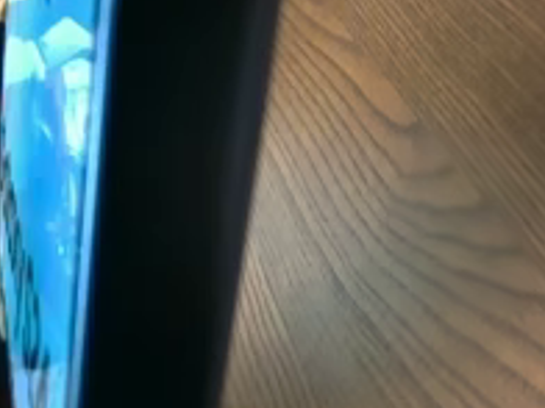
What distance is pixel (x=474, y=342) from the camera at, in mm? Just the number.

385

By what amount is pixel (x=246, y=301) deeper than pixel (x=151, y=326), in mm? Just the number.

464

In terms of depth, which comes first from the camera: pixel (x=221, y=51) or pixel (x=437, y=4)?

pixel (x=221, y=51)

